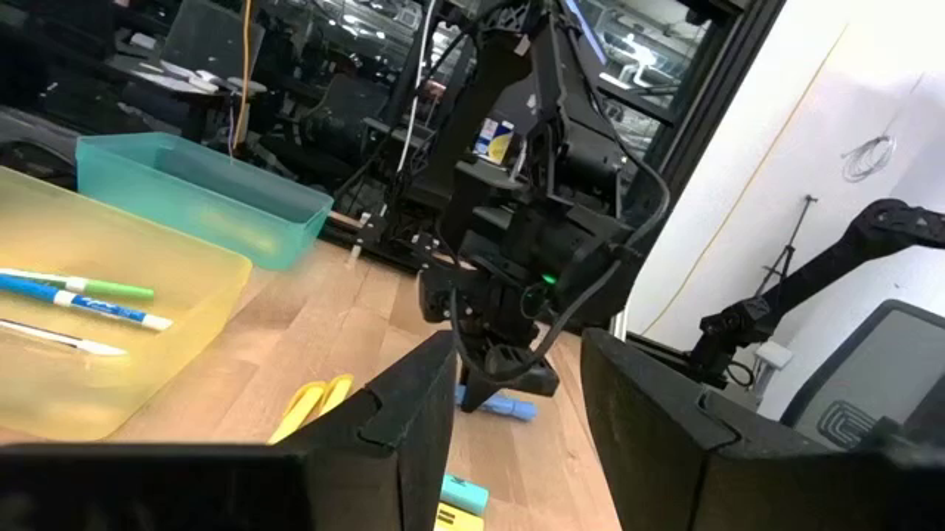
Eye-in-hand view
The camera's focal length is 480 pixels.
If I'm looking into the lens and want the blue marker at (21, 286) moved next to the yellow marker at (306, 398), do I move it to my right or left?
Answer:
left
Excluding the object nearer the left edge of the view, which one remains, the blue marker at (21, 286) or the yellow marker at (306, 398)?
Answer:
the yellow marker
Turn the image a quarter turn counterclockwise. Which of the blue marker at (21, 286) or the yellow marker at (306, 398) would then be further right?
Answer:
the yellow marker
